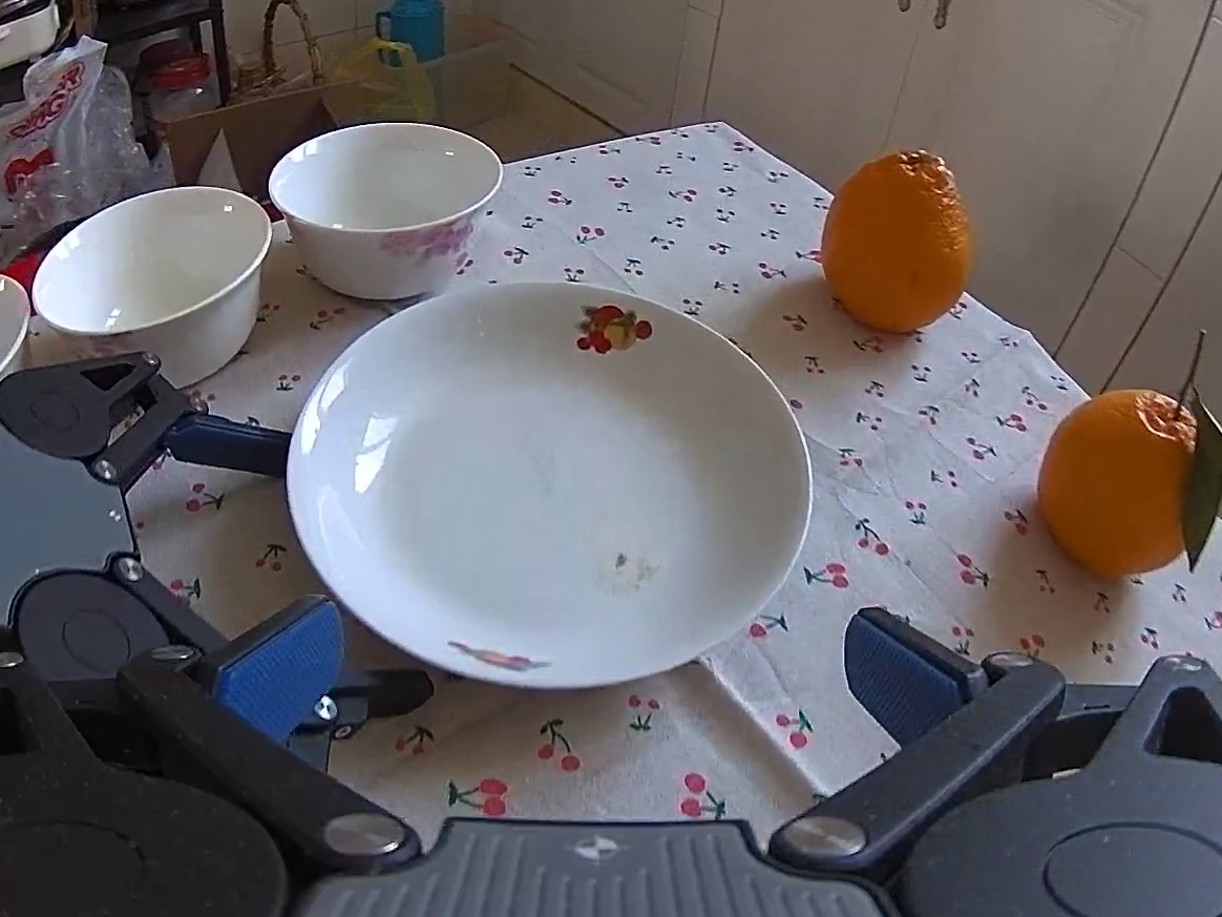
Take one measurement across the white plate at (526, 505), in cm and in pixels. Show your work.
Physical size ≈ 17.9 cm
Opposite edges: (287, 485), (809, 485)
Size in the image = 809 - 287 = 522 px
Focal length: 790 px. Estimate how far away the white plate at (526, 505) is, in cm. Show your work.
Distance = focal length × physical size / size in the image = 790 × 17.9 / 522 = 27.1 cm
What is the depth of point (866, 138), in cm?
106.5
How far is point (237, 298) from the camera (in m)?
0.290
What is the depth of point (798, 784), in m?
0.225
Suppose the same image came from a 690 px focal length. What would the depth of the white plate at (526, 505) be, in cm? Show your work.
Distance = focal length × physical size / size in the image = 690 × 17.9 / 522 = 23.7 cm
